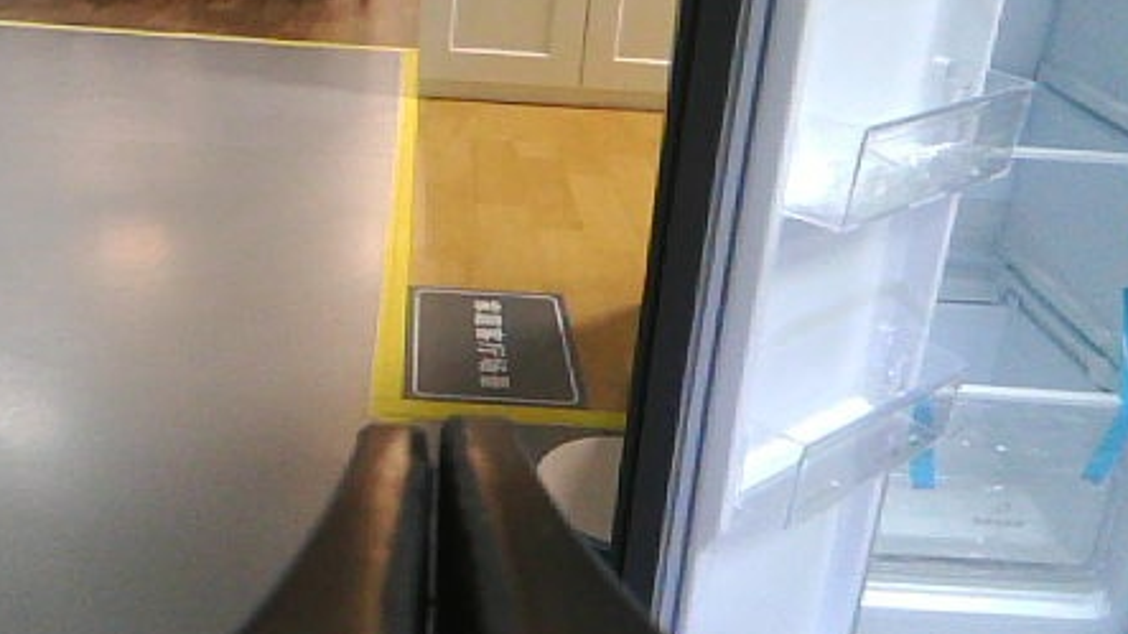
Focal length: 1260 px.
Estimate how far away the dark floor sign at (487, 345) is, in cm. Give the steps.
Physical size: about 29.0 cm
Opposite edges: (410, 341), (575, 351)
Size in pixels = sqrt((575 - 410)^2 + (351 - 341)^2) = 165 px
Depth = focal length * physical size / size in pixels = 1260 * 29.0 / 165 = 221.5 cm
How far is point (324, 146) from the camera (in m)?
3.196
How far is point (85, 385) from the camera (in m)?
2.003
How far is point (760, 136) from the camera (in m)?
0.948
